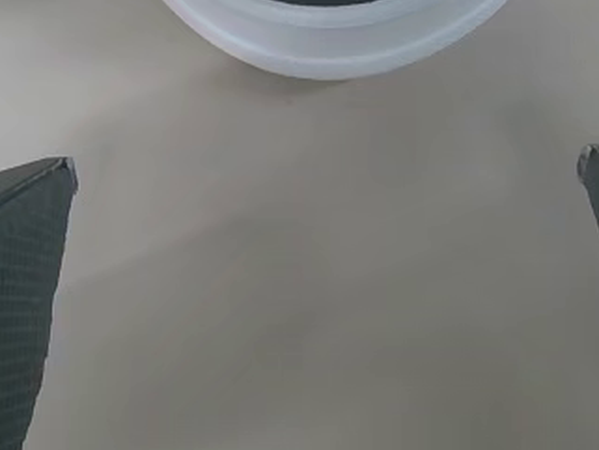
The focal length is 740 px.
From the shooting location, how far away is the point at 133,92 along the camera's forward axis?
0.132 metres

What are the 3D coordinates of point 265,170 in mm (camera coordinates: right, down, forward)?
(-6, -9, 126)

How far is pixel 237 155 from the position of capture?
12.7 cm

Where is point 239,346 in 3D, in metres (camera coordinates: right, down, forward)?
(-0.009, 0.018, 0.114)

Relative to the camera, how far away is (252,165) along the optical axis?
0.414ft

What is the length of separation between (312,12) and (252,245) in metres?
0.039

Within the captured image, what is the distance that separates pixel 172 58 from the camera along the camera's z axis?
0.133 meters

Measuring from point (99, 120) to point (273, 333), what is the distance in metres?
0.051

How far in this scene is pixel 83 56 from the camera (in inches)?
5.32

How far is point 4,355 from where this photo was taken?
7.7 cm

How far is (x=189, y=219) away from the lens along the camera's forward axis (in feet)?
0.407

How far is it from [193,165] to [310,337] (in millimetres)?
37

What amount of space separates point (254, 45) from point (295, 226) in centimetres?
3.1

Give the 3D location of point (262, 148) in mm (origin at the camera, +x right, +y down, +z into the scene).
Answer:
(-6, -13, 127)

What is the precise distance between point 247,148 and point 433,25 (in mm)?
38

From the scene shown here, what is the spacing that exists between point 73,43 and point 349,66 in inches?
2.12

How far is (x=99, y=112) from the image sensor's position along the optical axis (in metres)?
0.131

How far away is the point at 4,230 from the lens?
76mm
